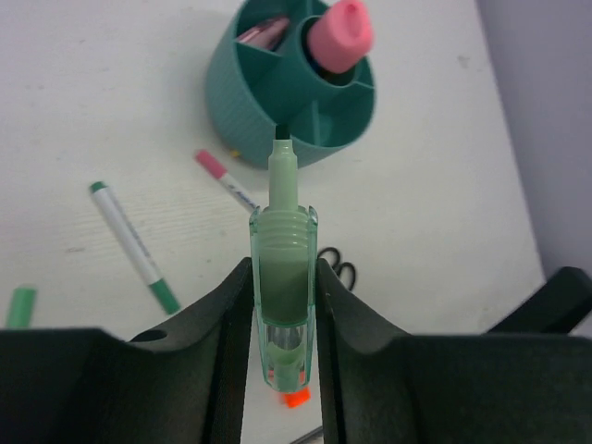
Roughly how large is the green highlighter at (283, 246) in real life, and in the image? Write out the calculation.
Real span ≈ 11.7 cm
Edge pixels: (283, 125), (283, 391)
Span in pixels = 391 − 125 = 266 px
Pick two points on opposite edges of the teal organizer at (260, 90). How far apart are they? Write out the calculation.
Real span ≈ 15.9 cm
Edge pixels: (205, 84), (373, 84)
Span in pixels = 373 − 205 = 168 px
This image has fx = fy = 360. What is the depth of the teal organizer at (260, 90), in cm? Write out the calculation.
Distance from the camera = focal length × real span ÷ span in pixels = 360 × 15.9 ÷ 168 = 34.1 cm
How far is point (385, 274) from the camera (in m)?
0.446
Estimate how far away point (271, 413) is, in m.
0.337
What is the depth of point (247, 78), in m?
0.311
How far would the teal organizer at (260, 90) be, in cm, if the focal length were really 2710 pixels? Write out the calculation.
Distance from the camera = focal length × real span ÷ span in pixels = 2710 × 15.9 ÷ 168 = 256.5 cm
